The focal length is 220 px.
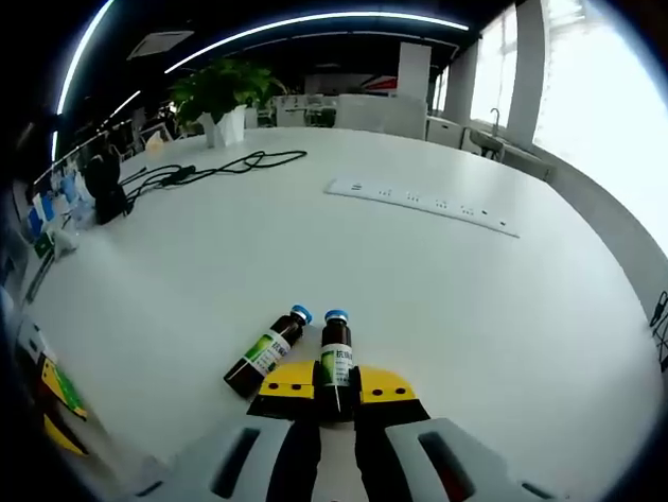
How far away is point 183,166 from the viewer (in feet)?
1.61

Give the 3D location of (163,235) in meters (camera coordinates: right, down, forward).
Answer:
(-0.226, -0.022, 0.233)

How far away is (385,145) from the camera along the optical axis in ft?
1.88

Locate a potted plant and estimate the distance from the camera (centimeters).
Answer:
[217,96], 45.9 centimeters

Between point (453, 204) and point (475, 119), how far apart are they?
11.856ft

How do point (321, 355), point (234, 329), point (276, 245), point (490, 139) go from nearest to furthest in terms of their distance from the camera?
point (321, 355) < point (234, 329) < point (276, 245) < point (490, 139)

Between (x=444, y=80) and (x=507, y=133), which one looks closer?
(x=507, y=133)

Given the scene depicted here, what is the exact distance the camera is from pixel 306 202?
287mm

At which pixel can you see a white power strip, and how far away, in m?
[420,202], 0.295 m

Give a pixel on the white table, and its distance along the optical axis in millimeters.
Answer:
[473, 293], 167 millimeters

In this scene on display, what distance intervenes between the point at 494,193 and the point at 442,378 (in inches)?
15.97

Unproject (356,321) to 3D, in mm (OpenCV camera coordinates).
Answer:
(16, 49, 150)

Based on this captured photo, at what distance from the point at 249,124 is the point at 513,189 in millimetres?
5010

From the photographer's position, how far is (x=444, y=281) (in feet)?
0.58

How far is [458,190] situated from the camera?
1.132 ft

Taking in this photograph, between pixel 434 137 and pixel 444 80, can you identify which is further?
pixel 444 80

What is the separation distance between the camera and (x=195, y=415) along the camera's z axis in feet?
0.29

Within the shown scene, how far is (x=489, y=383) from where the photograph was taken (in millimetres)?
103

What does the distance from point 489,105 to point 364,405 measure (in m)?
3.48

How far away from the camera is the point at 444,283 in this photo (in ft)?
0.58
